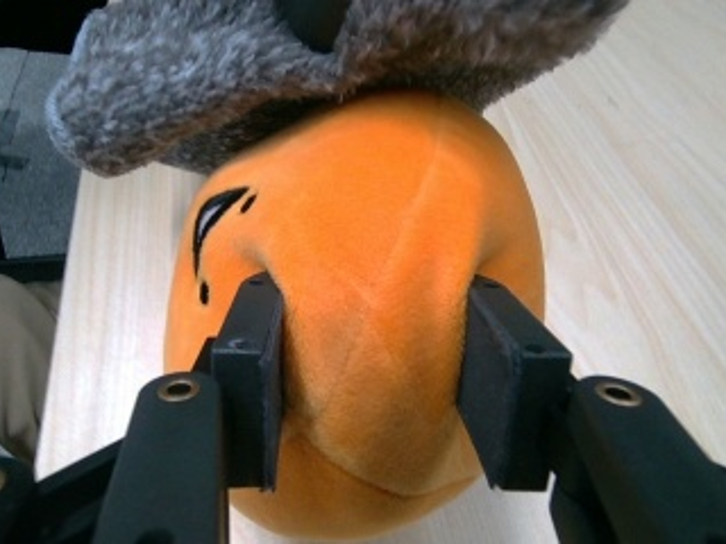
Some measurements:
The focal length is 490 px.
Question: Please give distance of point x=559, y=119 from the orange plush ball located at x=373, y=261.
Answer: 297 mm

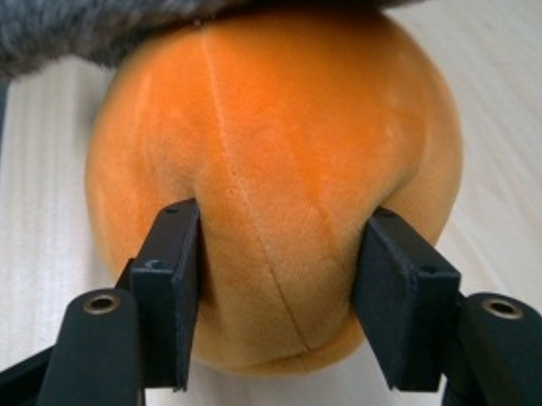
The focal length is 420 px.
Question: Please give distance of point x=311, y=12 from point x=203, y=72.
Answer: 28 mm

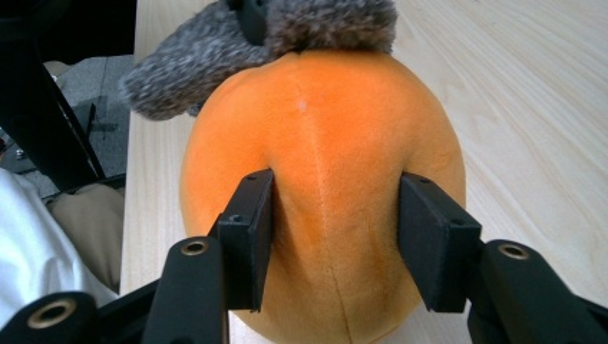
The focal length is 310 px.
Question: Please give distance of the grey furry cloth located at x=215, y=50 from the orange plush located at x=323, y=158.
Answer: 88 mm

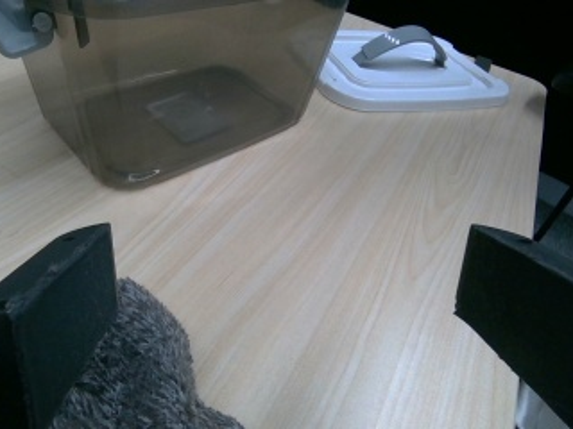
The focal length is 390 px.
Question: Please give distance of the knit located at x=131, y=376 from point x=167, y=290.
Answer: 68 mm

